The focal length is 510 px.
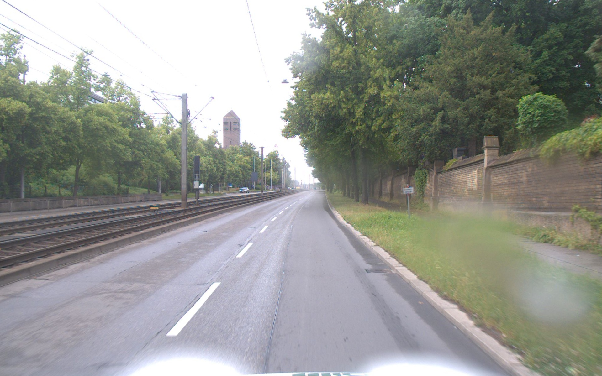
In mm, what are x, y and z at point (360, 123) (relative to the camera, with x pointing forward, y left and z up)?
(31989, -3461, 3705)

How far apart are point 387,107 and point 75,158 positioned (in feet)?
90.5

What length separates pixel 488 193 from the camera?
1899 cm

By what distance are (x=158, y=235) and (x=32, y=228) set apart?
5.39 metres

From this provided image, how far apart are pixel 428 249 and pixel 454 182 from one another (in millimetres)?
15253

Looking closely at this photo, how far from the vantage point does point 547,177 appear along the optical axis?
1428 centimetres

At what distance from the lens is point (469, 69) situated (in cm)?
2632

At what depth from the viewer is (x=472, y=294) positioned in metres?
6.22

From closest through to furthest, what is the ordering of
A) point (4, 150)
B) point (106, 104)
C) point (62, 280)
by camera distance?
point (62, 280) < point (4, 150) < point (106, 104)

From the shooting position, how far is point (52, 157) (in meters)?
44.1

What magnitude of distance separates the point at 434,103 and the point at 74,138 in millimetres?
30745

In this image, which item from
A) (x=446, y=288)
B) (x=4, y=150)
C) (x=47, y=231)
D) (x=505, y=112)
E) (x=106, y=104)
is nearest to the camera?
(x=446, y=288)

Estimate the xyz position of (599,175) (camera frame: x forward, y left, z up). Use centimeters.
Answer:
(1158, -671, 21)

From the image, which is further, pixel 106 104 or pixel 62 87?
pixel 106 104

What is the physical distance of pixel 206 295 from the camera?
7.16 metres

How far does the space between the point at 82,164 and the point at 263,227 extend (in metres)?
32.1

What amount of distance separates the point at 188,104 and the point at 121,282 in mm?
27511

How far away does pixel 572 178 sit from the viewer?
12815 mm

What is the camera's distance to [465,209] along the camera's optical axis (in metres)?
22.4

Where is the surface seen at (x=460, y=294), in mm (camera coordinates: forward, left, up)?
(6494, -1976, -1342)

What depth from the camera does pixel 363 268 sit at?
964cm

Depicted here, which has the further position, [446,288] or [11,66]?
[11,66]
